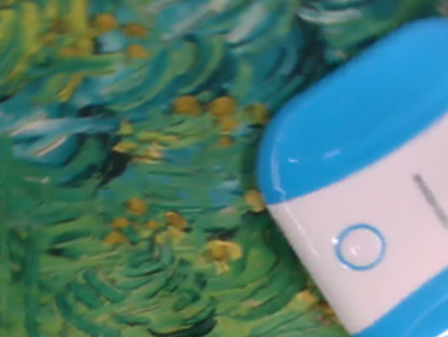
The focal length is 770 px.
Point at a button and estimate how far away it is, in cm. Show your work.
Location: (361, 245)
Edge pixels: (336, 252), (383, 242)
Size in the image = sqrt((383 - 336)^2 + (252 - 242)^2) = 48 px
Real size ≈ 2.7 cm
Distance from the camera = focal length * real size / size in the image = 770 * 2.7 / 48 = 43.3 cm
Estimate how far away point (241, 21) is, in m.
0.448
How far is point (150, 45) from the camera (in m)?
0.448
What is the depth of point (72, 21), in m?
0.444
